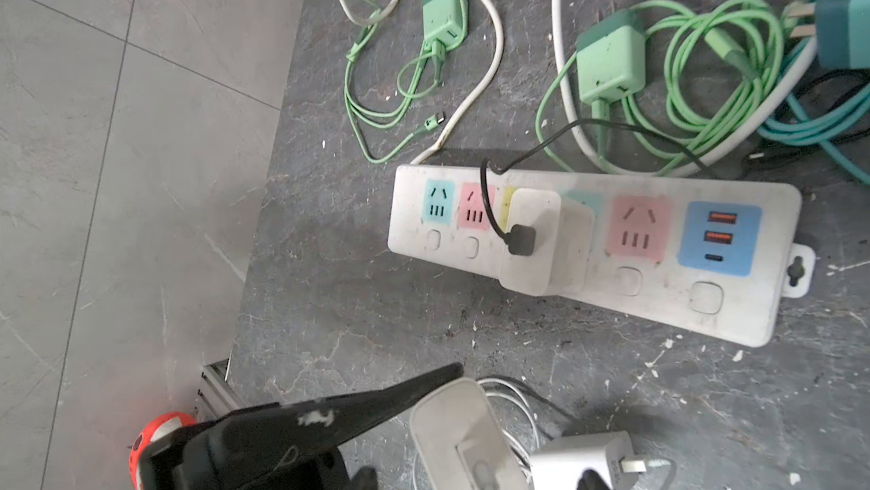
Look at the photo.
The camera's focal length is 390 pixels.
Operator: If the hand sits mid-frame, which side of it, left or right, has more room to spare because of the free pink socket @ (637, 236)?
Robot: left
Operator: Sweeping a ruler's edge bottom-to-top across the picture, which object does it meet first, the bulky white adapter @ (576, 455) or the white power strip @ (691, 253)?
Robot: the bulky white adapter
